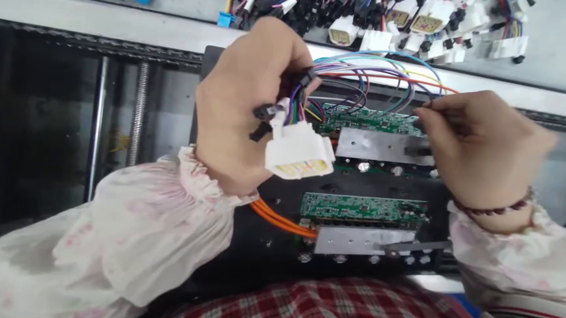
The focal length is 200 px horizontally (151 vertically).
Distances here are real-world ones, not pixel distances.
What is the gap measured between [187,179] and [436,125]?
0.20m

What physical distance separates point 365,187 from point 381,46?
0.20 meters

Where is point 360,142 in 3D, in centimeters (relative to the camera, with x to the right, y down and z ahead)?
(7.7, -2.1, 19.0)

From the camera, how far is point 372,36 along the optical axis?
184 mm

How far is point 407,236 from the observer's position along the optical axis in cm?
21.7

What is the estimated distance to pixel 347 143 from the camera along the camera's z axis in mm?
191

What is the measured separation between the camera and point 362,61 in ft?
0.47

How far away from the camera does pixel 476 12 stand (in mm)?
158

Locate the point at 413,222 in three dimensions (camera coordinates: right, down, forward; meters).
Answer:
(0.166, 0.108, 0.248)

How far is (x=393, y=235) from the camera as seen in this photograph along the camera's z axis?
217 mm

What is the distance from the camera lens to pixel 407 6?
171 millimetres

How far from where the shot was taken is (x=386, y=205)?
0.24 meters

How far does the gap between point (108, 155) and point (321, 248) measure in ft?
1.11

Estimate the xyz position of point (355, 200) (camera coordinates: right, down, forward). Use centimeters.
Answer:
(8.7, 6.6, 23.9)

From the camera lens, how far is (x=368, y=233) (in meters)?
0.21

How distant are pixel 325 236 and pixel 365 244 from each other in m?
0.05
